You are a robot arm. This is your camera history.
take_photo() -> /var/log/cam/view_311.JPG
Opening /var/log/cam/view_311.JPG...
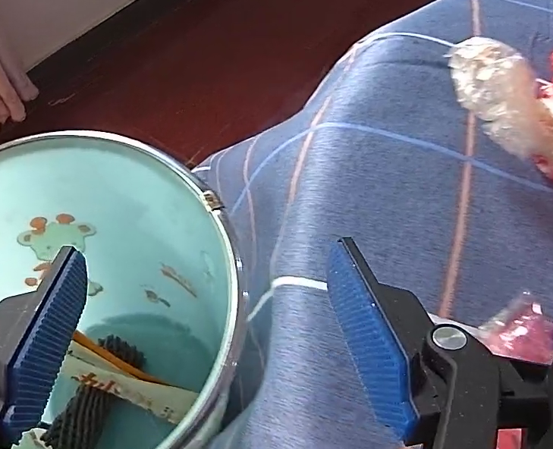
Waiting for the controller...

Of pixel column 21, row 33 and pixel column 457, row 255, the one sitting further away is pixel column 21, row 33.
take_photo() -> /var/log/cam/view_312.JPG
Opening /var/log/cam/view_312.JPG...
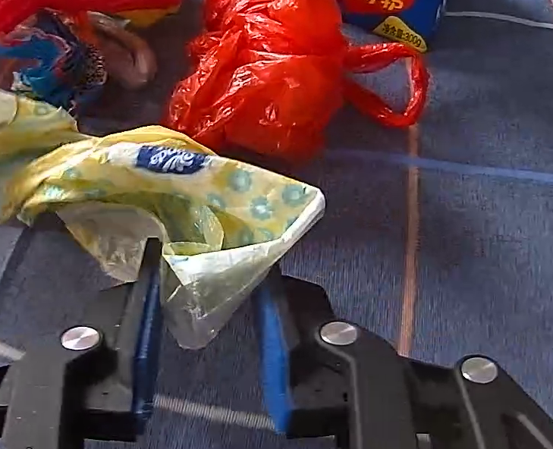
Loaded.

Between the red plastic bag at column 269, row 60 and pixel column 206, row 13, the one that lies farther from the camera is pixel column 206, row 13.
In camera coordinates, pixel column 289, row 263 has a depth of 14.7 cm.
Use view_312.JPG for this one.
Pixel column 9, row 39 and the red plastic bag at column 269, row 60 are 9.6 cm apart.
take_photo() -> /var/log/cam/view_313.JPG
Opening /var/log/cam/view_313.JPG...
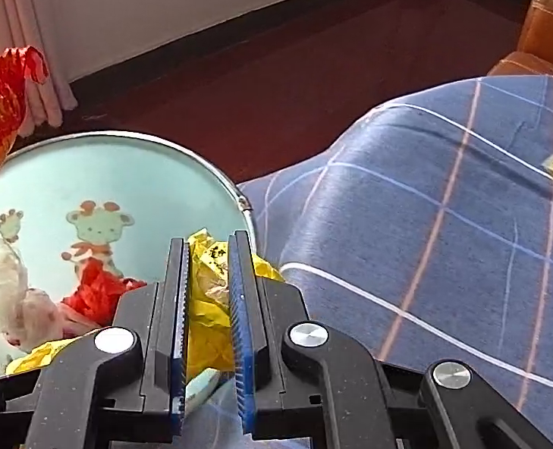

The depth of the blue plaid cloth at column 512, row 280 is 28.1 cm.
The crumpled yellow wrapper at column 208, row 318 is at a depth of 11.4 cm.
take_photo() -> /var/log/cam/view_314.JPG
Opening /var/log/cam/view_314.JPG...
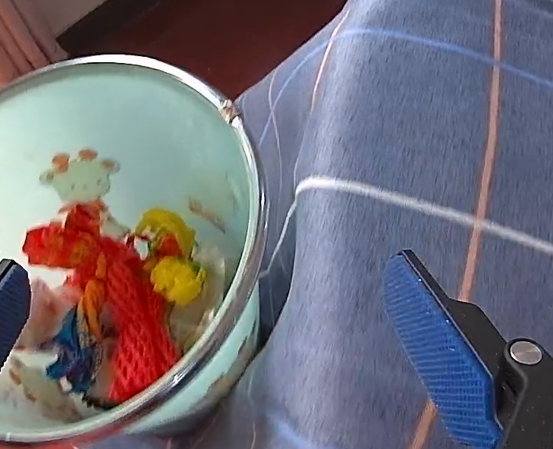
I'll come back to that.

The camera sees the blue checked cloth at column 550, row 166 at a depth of 17.9 cm.
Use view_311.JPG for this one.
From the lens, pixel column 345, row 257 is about 11.3 cm away.
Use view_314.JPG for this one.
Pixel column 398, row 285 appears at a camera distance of 11.5 cm.
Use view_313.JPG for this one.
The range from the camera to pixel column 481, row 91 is 40.4 cm.
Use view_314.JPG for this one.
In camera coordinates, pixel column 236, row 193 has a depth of 26.8 cm.
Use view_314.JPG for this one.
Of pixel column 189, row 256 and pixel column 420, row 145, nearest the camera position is pixel column 420, row 145.
